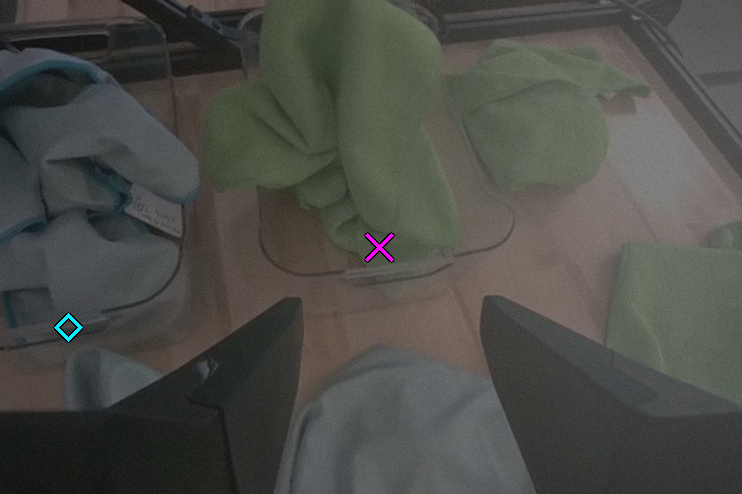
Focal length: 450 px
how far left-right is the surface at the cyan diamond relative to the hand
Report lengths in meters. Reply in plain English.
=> To be in line with the surface at the cyan diamond, the fingertips should slide 0.179 metres to the left.
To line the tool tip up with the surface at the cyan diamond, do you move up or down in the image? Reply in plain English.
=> The gripper, to aim squarely at the surface at the cyan diamond, must move in the image down.
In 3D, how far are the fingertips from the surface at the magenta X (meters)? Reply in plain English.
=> Measured from the fingertips, the surface at the magenta X is 0.258 metres away.
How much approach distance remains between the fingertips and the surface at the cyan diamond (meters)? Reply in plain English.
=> To be level with the surface at the cyan diamond, the gripper must still advance 0.125 metres.
